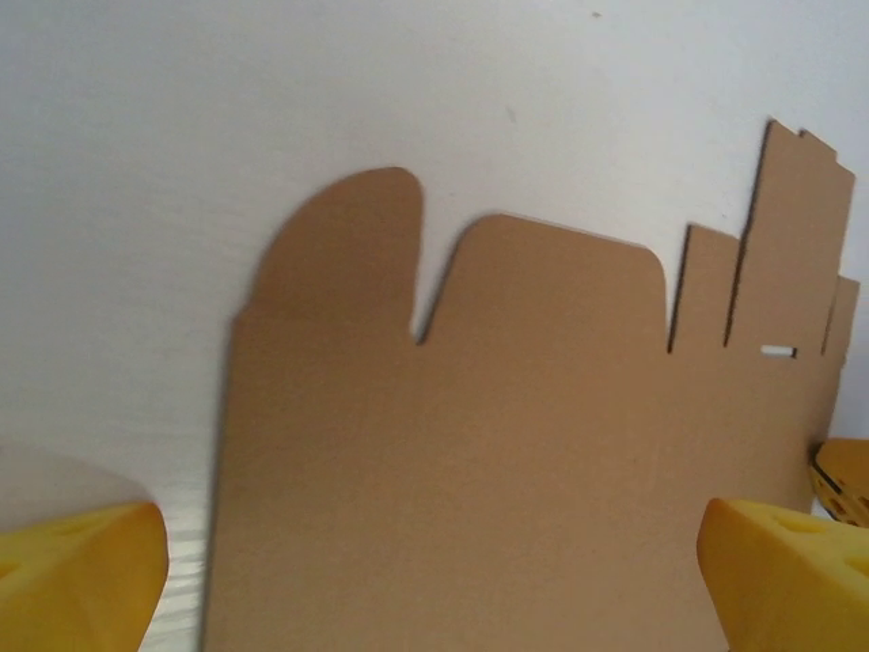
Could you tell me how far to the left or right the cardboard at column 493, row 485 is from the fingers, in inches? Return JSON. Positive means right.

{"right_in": 0.6}

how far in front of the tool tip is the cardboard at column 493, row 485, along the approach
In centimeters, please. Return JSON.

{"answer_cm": 3.7}

